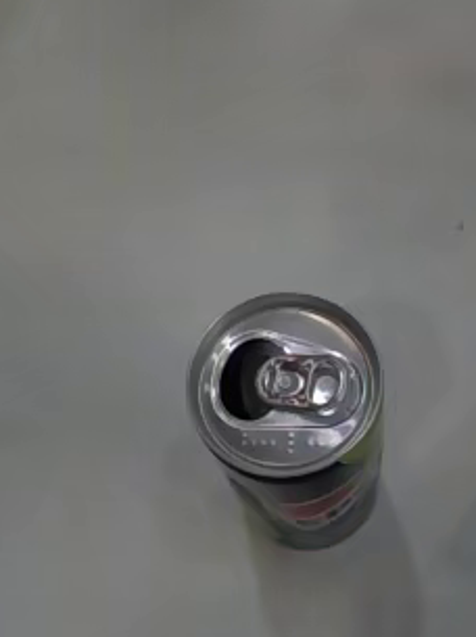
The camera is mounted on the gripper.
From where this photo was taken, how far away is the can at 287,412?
21.3 centimeters, roughly.
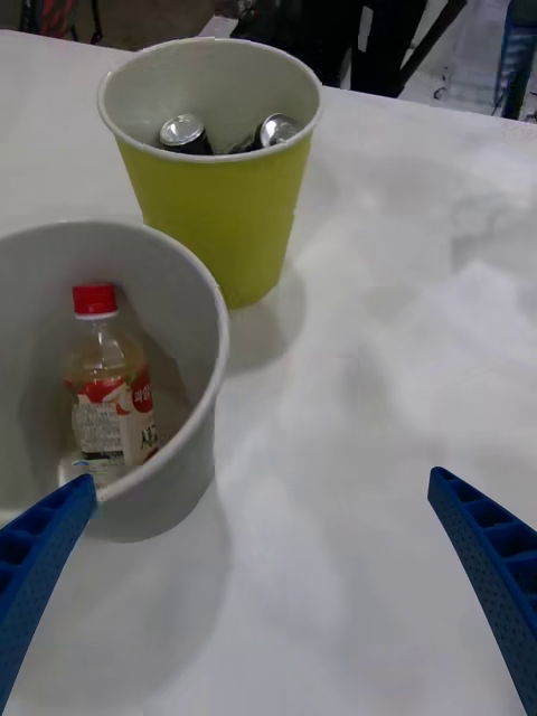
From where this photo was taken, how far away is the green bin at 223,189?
38.0 centimeters, roughly.
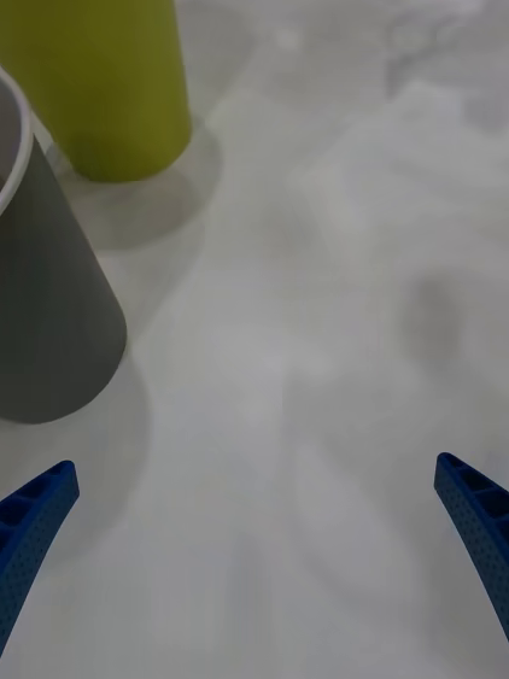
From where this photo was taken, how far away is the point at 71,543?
38.1 centimeters, roughly.
